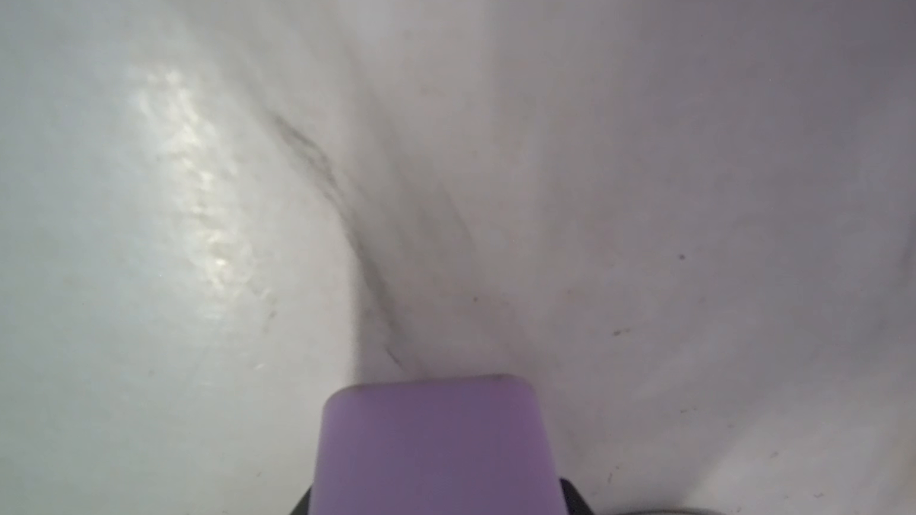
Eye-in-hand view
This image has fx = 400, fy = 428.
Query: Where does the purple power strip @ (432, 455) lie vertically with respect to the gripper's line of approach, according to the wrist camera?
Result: Up by 2.7 cm.
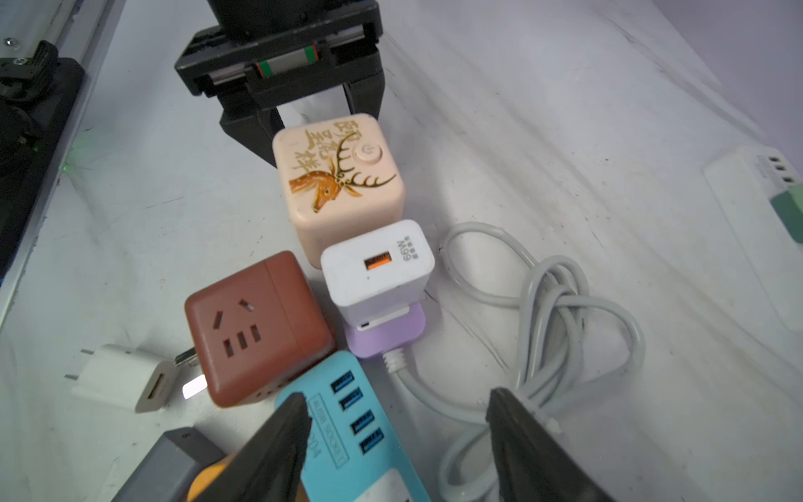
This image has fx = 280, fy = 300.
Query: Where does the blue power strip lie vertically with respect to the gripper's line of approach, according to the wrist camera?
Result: Down by 5.6 cm.
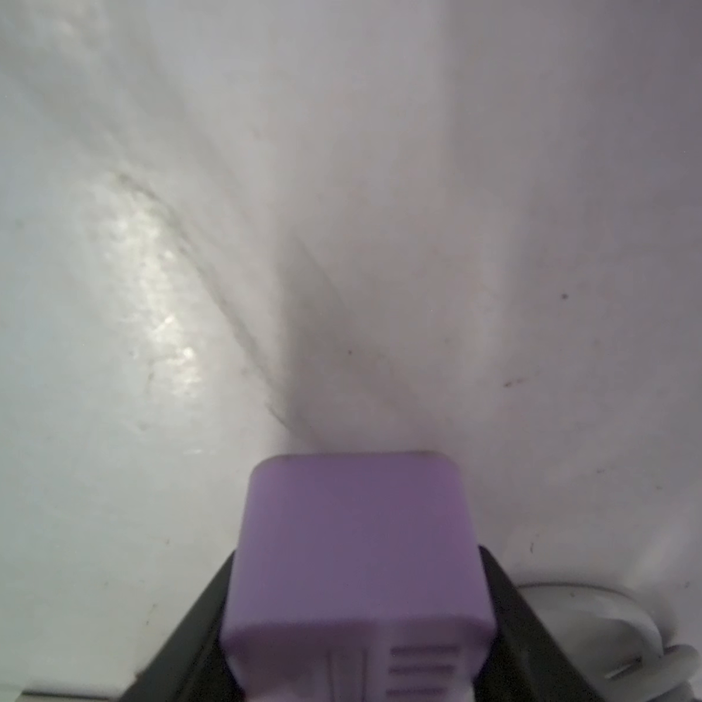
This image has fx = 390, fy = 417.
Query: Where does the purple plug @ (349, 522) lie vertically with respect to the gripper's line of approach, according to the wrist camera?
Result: Up by 2.7 cm.
